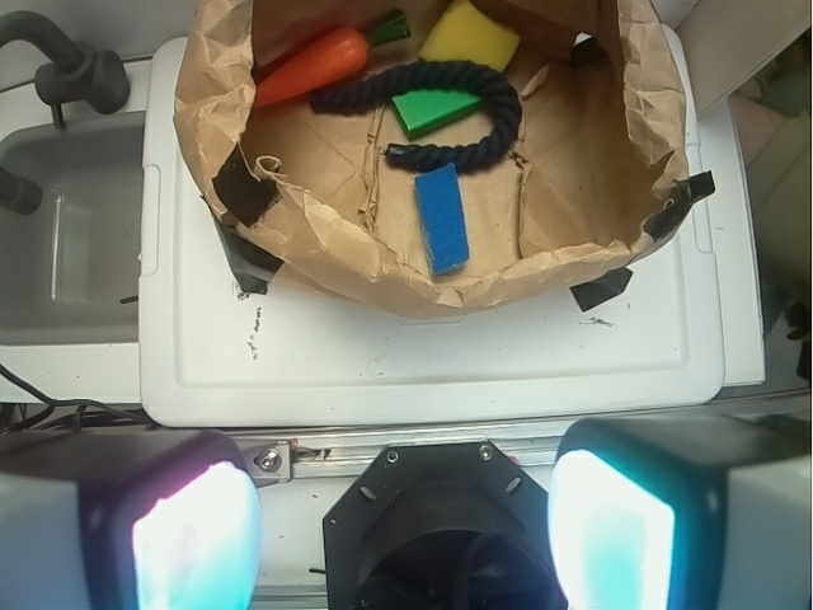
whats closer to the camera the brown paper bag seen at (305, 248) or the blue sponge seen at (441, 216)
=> The brown paper bag.
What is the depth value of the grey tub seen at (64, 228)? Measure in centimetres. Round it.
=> Approx. 33 cm.
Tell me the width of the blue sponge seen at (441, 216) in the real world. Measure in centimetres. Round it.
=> Approx. 3 cm.
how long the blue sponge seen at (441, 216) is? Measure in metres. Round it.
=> Approx. 0.07 m.
